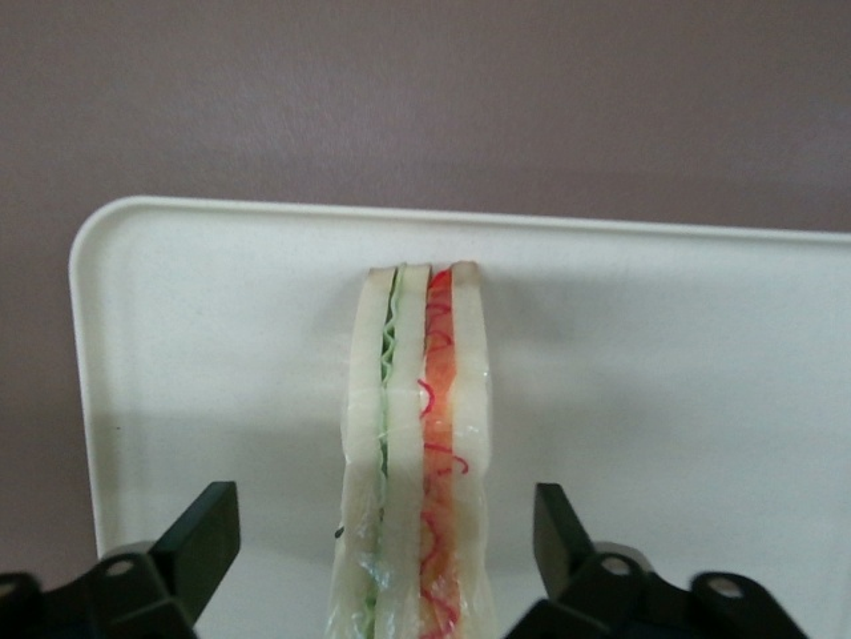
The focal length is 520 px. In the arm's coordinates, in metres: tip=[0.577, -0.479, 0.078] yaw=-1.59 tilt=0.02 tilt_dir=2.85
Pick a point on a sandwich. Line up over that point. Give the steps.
Sandwich: pixel (423, 454)
Spot straight below the gripper: (390, 491)
Error right in the picture ≈ 0.011 m
Error up in the picture ≈ 0.014 m
Picture right, in the arm's axes = (cos(yaw), sin(yaw)) = (cos(-1.59), sin(-1.59)) = (-0.019, -1.000)
Picture up, in the arm's axes = (-sin(yaw), cos(yaw)) = (1.000, -0.019)
Move = error right × picture right + error up × picture up = 0.011 × (-0.019, -1.000) + 0.014 × (1.000, -0.019) = (0.014, -0.011) m
New position = tip + move = (0.577, -0.479) + (0.014, -0.011) = (0.591, -0.490) m
Distance to move = √(0.014² + (-0.011)²) = 0.018 m
Already lined up (within 0.02 m)? 0.018 < 0.02, so yes
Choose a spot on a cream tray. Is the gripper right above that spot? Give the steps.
Cream tray: pixel (692, 361)
Spot straight below the gripper: (390, 491)
Error right in the picture ≈ 0.130 m
Error up in the picture ≈ 0.022 m
Picture right, in the arm's axes = (cos(yaw), sin(yaw)) = (cos(-1.59), sin(-1.59)) = (-0.019, -1.000)
Picture up, in the arm's axes = (-sin(yaw), cos(yaw)) = (1.000, -0.019)
Move = error right × picture right + error up × picture up = 0.130 × (-0.019, -1.000) + 0.022 × (1.000, -0.019) = (0.020, -0.130) m
New position = tip + move = (0.577, -0.479) + (0.020, -0.130) = (0.597, -0.609) m
Distance to move = √(0.020² + (-0.130)²) = 0.132 m
Lined up (within 0.02 m)? 0.132 ≥ 0.02, so no
